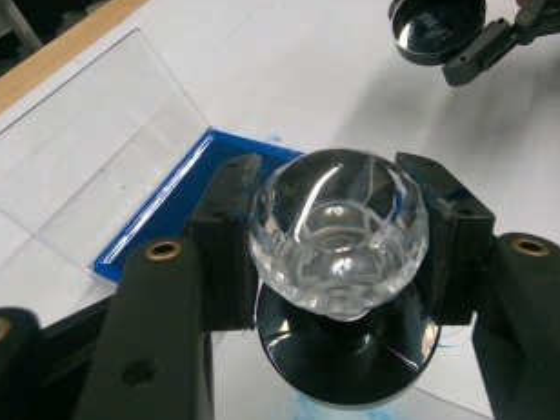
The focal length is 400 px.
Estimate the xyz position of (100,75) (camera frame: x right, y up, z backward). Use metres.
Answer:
(-0.108, 0.082, -0.248)

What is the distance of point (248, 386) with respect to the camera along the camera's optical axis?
20.3cm

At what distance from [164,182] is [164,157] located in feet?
0.12

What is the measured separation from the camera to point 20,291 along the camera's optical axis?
0.26 metres

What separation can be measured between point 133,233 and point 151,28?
0.31m

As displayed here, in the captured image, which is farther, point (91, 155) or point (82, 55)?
point (82, 55)

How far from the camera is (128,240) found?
0.25 m

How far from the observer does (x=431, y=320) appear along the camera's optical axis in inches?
3.66

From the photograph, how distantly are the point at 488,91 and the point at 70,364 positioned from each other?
346 mm

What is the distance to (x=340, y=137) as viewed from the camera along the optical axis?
1.006 ft

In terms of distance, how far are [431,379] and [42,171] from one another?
241 millimetres

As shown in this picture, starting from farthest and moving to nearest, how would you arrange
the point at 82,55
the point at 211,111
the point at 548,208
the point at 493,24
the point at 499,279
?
the point at 82,55 → the point at 211,111 → the point at 548,208 → the point at 493,24 → the point at 499,279

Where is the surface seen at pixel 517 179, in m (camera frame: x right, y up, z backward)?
(0.162, 0.021, -0.257)

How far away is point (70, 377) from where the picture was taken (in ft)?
0.22

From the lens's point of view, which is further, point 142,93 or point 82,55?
point 82,55

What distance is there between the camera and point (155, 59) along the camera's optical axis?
0.28m

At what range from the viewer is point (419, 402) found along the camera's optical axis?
7.30 inches
